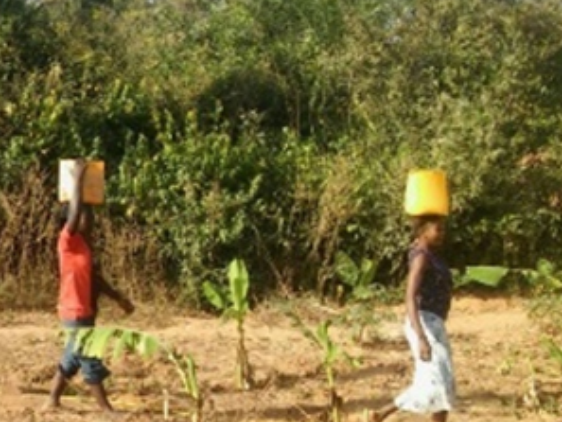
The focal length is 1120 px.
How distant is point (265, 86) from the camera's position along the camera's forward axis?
16275mm

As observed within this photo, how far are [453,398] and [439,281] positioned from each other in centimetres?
69

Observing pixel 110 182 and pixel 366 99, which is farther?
pixel 366 99

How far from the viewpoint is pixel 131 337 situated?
18.0 ft

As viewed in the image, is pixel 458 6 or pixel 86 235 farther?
pixel 458 6

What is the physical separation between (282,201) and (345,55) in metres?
3.67

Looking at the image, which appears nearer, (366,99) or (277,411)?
(277,411)

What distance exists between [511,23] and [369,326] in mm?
6329

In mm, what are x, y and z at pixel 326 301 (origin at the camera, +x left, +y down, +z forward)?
(-507, 1023, 12621)

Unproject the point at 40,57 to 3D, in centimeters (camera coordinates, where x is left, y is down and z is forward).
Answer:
(297, -190, 1370)

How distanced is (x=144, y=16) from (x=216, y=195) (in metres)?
8.85

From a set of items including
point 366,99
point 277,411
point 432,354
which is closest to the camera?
point 432,354

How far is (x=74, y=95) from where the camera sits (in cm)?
1336

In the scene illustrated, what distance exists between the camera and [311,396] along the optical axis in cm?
819

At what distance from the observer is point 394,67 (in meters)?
15.6

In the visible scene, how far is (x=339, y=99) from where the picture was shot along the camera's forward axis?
53.0ft

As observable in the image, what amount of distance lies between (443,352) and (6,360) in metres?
4.26

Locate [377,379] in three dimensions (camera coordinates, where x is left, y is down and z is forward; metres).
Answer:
(-0.75, 1.32, 8.79)

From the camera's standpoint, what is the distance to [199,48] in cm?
1752

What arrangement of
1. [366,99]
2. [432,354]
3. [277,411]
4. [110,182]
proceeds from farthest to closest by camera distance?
1. [366,99]
2. [110,182]
3. [277,411]
4. [432,354]

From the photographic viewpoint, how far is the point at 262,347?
33.1 ft

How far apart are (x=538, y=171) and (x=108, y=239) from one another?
5.40 meters

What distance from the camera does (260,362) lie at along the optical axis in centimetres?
934
